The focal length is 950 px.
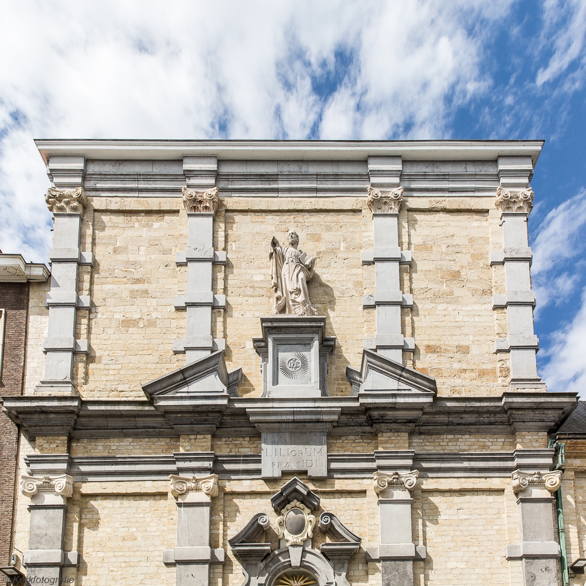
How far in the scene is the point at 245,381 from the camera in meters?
16.5

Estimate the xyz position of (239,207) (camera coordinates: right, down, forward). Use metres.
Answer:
(-1.01, -1.60, 17.73)

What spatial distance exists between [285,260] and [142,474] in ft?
14.9

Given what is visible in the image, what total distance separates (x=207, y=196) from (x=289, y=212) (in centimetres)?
158

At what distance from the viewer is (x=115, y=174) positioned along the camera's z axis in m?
17.9

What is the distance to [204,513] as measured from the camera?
15.3 m

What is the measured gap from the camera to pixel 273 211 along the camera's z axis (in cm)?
1781

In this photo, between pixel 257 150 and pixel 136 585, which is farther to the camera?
pixel 257 150

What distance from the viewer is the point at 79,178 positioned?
17.8m

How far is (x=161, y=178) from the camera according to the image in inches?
705

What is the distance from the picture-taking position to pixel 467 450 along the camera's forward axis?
1591cm

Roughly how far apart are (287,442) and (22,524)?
15.4ft

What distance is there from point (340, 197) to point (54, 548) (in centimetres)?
803

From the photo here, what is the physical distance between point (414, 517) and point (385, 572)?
102 centimetres

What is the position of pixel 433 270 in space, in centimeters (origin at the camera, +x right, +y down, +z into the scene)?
(258, -41, 1730)

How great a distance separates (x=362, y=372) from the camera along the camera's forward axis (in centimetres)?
1617

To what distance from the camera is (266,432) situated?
15781 mm

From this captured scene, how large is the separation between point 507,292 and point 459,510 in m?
4.01

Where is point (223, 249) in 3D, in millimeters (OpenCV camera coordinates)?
(-1277, -803, 17375)
